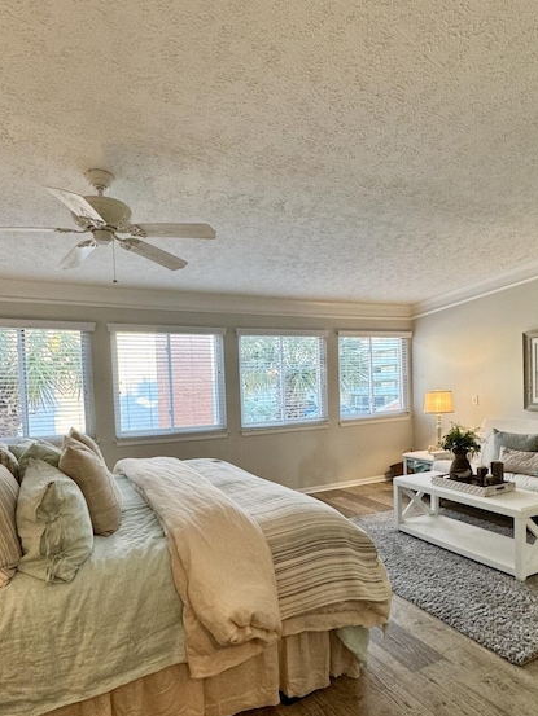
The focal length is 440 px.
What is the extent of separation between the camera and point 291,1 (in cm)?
153

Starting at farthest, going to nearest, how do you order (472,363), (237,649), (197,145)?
(472,363) > (197,145) > (237,649)

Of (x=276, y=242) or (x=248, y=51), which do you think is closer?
(x=248, y=51)

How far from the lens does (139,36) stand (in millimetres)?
1636

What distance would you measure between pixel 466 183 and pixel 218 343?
10.3 ft

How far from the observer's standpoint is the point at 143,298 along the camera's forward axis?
482 cm

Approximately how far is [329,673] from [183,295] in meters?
3.97

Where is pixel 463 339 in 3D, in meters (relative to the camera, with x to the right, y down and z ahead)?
(2.45, -0.19, 5.46)

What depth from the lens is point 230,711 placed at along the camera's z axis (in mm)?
1666

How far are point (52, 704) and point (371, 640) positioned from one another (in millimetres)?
1563

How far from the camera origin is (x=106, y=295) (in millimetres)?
4663

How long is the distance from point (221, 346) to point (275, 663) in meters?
3.77

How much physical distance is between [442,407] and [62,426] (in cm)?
423

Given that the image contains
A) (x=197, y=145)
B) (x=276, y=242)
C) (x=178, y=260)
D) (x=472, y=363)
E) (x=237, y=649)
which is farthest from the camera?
(x=472, y=363)

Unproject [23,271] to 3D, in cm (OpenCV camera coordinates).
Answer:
(-218, -74, 409)

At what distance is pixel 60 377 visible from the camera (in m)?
4.47

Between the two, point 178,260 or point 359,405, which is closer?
point 178,260

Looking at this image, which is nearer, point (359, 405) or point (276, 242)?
point (276, 242)

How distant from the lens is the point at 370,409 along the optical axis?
6006 mm

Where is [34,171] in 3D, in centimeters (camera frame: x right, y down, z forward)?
(-122, -95, 245)

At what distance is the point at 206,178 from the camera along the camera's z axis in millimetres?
2602

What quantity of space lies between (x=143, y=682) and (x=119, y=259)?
10.5 feet

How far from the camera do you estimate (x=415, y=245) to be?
3.89 meters
